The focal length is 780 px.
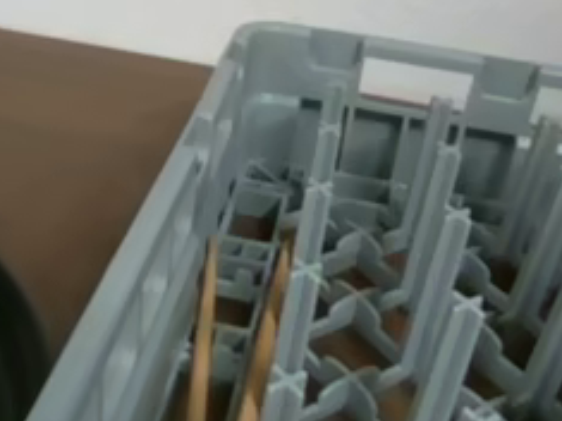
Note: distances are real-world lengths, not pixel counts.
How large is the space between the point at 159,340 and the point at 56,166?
0.226 metres

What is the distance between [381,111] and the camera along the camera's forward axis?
46.5cm

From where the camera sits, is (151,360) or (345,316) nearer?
(151,360)

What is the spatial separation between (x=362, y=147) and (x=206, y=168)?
0.168m

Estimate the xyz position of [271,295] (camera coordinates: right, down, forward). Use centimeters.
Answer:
(-0.6, 3.9, 36.9)

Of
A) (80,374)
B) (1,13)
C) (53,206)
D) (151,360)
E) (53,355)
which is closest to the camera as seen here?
(80,374)

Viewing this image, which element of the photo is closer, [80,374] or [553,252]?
[80,374]

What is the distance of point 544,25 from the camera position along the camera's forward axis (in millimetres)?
594

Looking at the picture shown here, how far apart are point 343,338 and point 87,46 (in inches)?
15.25

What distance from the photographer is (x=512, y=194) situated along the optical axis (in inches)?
18.52

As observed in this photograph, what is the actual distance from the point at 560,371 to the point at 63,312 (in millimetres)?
223

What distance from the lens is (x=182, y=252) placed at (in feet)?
1.026

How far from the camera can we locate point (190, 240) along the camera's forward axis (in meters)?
0.322

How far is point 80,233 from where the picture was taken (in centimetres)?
42.3

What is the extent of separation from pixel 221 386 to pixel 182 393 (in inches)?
0.68

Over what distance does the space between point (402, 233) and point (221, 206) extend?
0.103 metres

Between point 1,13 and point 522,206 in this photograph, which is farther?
point 1,13

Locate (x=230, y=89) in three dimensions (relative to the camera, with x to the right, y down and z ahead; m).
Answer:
(-0.025, -0.060, 0.378)

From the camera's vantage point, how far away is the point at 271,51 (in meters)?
0.444

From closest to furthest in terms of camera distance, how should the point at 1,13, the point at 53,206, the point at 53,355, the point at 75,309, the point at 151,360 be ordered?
the point at 151,360 → the point at 53,355 → the point at 75,309 → the point at 53,206 → the point at 1,13

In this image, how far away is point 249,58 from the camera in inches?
17.03

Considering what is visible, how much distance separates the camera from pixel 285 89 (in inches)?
18.03

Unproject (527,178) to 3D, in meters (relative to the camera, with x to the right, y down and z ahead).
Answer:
(0.134, -0.019, 0.444)
